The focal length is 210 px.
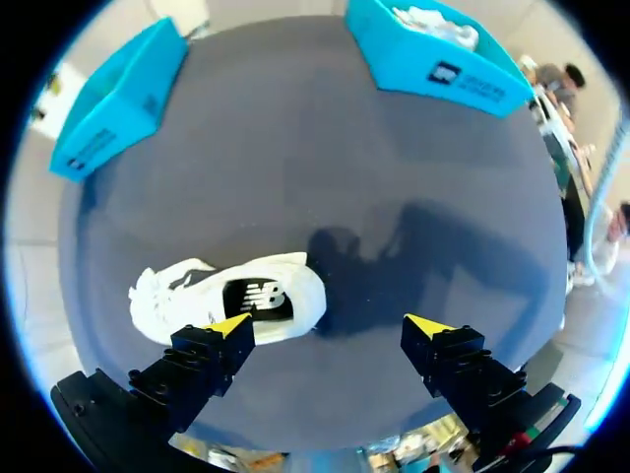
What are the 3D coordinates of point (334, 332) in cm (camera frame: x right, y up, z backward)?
(0.7, -12.0, -26.0)

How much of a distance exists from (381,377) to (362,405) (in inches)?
2.47

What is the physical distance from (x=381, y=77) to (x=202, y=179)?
1.071 ft

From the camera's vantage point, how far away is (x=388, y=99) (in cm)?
28.1

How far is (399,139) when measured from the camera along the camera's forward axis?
0.914 ft

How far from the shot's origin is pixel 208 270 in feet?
0.787

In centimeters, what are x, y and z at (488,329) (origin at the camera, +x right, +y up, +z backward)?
(30.6, -16.6, -28.3)

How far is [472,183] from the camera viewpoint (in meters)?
0.289

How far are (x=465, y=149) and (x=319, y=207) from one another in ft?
0.956

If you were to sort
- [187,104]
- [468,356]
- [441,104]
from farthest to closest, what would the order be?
[441,104] → [187,104] → [468,356]

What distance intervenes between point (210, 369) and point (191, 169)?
0.293m

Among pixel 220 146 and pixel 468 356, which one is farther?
pixel 220 146

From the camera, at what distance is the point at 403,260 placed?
0.272 m

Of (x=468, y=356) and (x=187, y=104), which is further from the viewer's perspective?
(x=187, y=104)

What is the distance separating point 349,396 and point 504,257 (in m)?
0.371

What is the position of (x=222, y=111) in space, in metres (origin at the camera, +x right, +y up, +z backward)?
(-0.171, 0.212, -0.255)

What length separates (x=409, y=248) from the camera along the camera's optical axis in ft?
0.897

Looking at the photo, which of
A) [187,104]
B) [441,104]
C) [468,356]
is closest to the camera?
[468,356]

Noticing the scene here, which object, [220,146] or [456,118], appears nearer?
[220,146]

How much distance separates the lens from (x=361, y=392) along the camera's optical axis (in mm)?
259

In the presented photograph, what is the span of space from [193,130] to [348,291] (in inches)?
13.78

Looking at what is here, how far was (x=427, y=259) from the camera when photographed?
0.275 metres

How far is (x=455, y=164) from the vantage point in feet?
0.942
